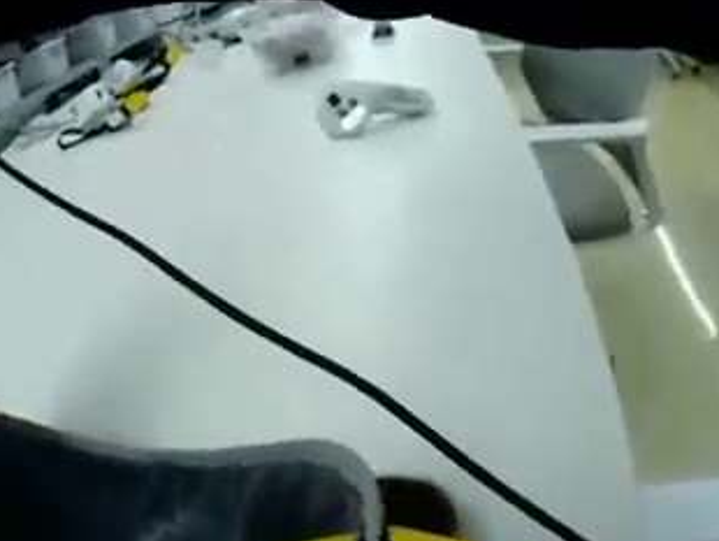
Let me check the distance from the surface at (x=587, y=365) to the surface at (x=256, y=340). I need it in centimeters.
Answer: 20.3 centimeters or so.
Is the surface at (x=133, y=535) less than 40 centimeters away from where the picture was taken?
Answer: Yep.
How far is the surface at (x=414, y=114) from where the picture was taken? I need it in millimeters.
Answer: Approximately 568 millimeters.
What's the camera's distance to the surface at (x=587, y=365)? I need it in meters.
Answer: Somewhere near 0.248 meters.
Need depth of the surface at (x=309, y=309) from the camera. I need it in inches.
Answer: Its depth is about 12.8 inches.
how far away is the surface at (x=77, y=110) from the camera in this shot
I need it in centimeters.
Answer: The depth is 80.6 centimeters.
